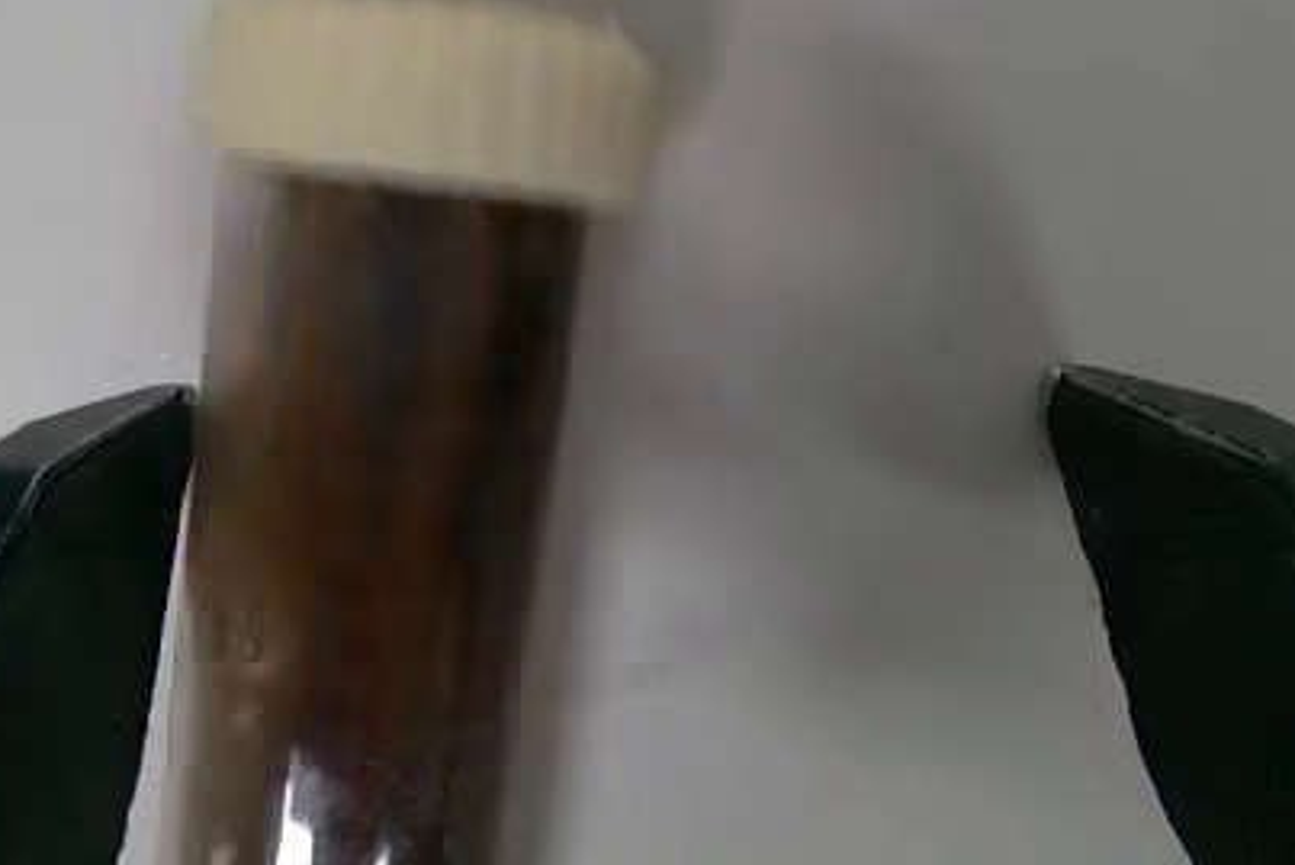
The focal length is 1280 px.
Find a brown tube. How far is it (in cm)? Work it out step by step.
Position in the image: (387, 348)
Opposite edges: (195, 611), (521, 643)
Span in pixels = sqrt((521 - 195)**2 + (643 - 611)**2) = 328 px
Physical span ~ 2.4 cm
Distance = focal length * physical span / span in pixels = 1280 * 2.4 / 328 = 9.4 cm
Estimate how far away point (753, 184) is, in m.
0.109
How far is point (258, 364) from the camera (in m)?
0.090
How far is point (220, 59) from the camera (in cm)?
9.0
